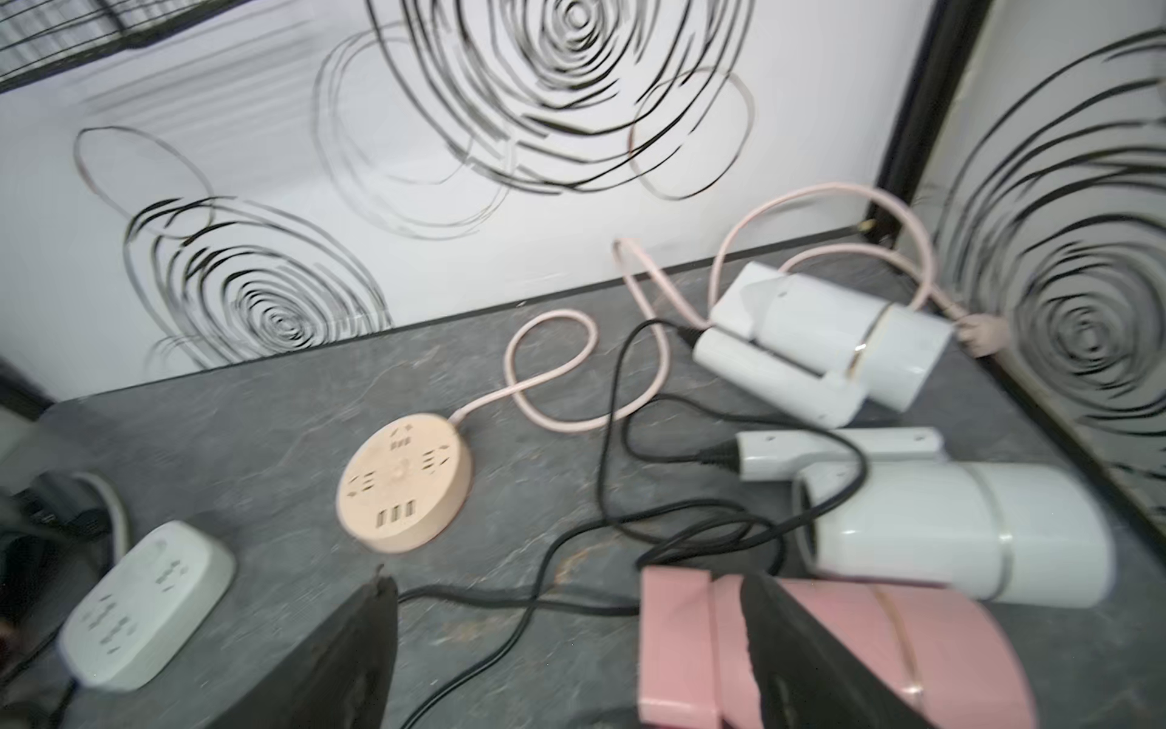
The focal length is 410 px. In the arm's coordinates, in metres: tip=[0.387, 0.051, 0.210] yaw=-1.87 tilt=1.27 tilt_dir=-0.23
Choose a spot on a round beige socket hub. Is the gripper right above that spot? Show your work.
Round beige socket hub: at (402, 489)
Where the gripper would land: (642, 723)
Offset right in the image: about -0.177 m
Offset up in the image: about 0.136 m
Image right, in the arm's axes = (cos(yaw), sin(yaw)) = (cos(-1.87), sin(-1.87)) = (-0.295, -0.956)
Image up, in the arm's axes = (-sin(yaw), cos(yaw)) = (0.956, -0.295)
Move = offset right * image right + offset up * image up = -0.177 * (-0.295, -0.956) + 0.136 * (0.956, -0.295) = (0.182, 0.129) m
Goal = tip + move = (0.387, 0.051) + (0.182, 0.129) = (0.569, 0.180) m
Distance to move = sqrt(0.182^2 + 0.129^2) = 0.223 m
Lined up (within 0.02 m)? 0.223 >= 0.02, so no
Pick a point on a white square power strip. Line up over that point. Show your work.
White square power strip: at (131, 624)
Where the gripper would land: (642, 723)
Offset right in the image: about -0.378 m
Offset up in the image: about 0.054 m
Image right, in the arm's axes = (cos(yaw), sin(yaw)) = (cos(-1.87), sin(-1.87)) = (-0.295, -0.956)
Image up, in the arm's axes = (-sin(yaw), cos(yaw)) = (0.956, -0.295)
Move = offset right * image right + offset up * image up = -0.378 * (-0.295, -0.956) + 0.054 * (0.956, -0.295) = (0.163, 0.345) m
Goal = tip + move = (0.387, 0.051) + (0.163, 0.345) = (0.550, 0.396) m
Distance to move = sqrt(0.163^2 + 0.345^2) = 0.382 m
Lined up before the move (within 0.02 m)? 0.382 >= 0.02, so no
